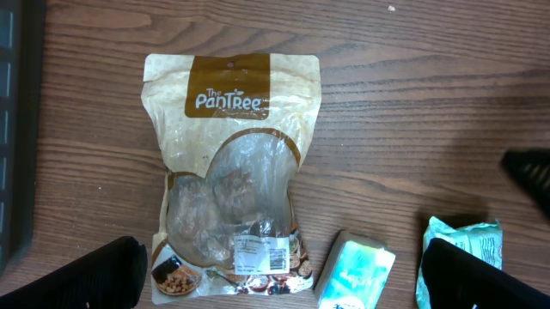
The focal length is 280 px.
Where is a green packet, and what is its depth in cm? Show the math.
Location: (359, 261)
Edges: (325, 265), (382, 289)
Size in pixels = √((382 - 325)² + (289 - 265)²) = 62 px
Actual size ≈ 5.6 cm
Depth = focal length × actual size / size in pixels = 280 × 5.6 / 62 = 25.3 cm
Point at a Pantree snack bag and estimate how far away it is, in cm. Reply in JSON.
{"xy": [232, 106], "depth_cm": 23.0}
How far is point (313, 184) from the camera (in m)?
0.27
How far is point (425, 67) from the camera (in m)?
0.26
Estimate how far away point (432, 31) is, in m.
0.25
